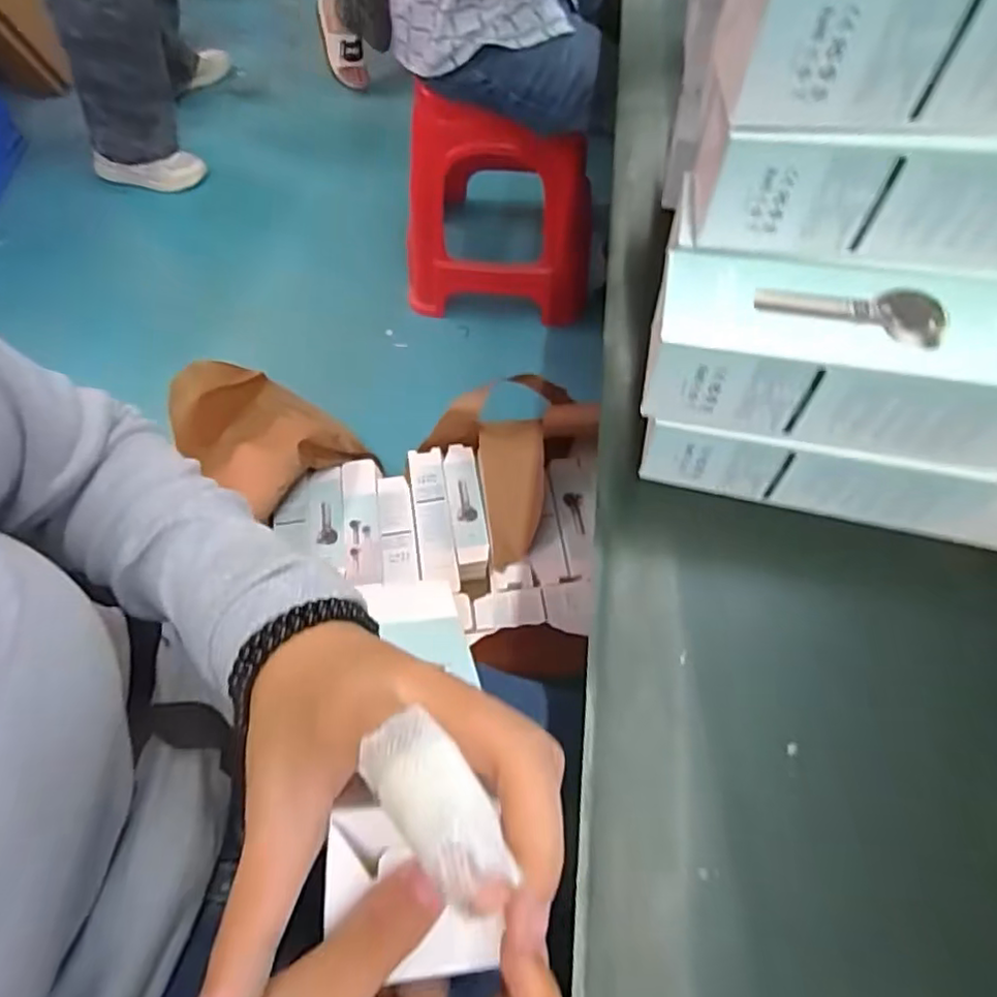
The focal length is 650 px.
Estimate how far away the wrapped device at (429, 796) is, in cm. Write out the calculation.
Opposite edges: (394, 714), (510, 886)
Actual size ≈ 4.6 cm
Size in the image = √((510 − 394)² + (886 − 714)²) = 207 px
Distance = focal length × actual size ÷ size in the image = 650 × 4.6 ÷ 207 = 14.4 cm
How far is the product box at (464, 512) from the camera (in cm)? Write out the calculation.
Opposite edges: (456, 445), (474, 564)
Actual size ≈ 20.7 cm
Size in the image = √((474 − 456)² + (564 − 445)²) = 120 px
Distance = focal length × actual size ÷ size in the image = 650 × 20.7 ÷ 120 = 112.1 cm
